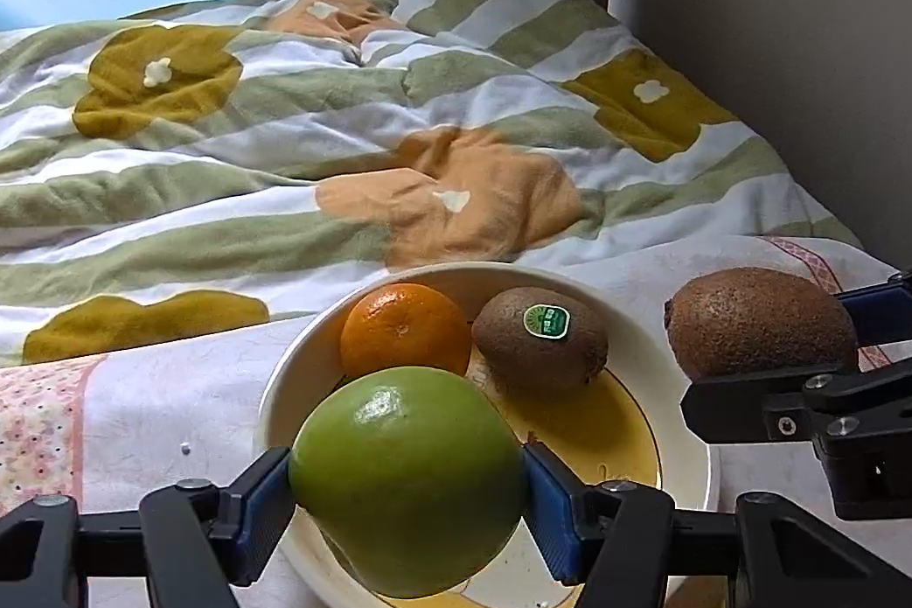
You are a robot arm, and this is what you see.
Tell me how wide the green apple at (x=406, y=464) is.
Around 44 millimetres across.
Length of the straight line joining the bowl at (x=624, y=429) and the round green sticker at (x=546, y=322)?
Estimated: 65 millimetres.
Which is the far one, the round green sticker at (x=546, y=322) or the green apple at (x=406, y=464)?
My answer is the round green sticker.
